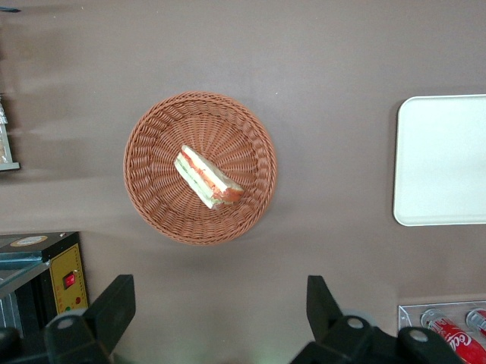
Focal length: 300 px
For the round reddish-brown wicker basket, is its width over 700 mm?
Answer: nope
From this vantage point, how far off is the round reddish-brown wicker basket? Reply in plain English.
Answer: The estimated depth of the round reddish-brown wicker basket from the camera is 573 mm.
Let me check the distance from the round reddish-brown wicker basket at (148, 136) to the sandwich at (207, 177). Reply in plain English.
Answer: The segment joining the round reddish-brown wicker basket and the sandwich has a length of 160 mm.
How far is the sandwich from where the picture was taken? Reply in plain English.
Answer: Along the camera's viewing axis, the sandwich is 515 mm out.
